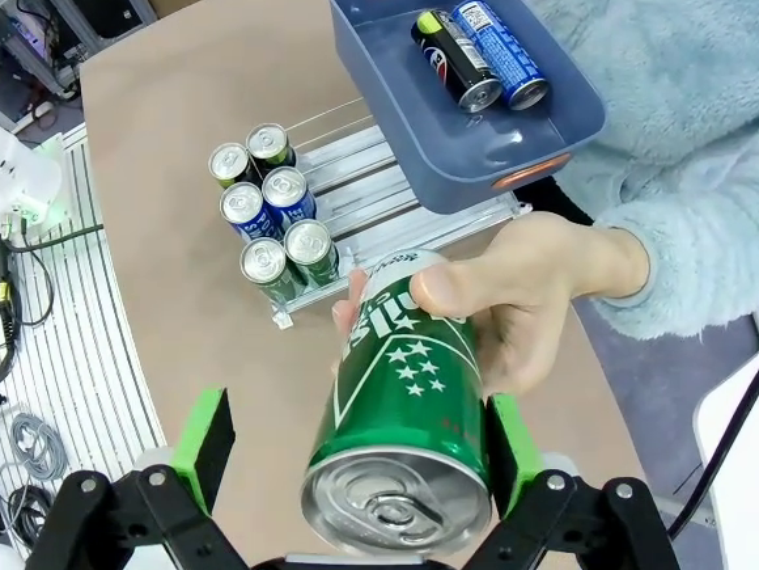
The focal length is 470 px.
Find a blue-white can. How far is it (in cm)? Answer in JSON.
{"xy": [522, 79], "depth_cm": 41.5}
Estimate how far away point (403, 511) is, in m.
0.110
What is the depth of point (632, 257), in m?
0.263
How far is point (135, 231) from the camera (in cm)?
69.0
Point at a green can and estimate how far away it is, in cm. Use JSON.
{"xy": [263, 265], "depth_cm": 50.7}
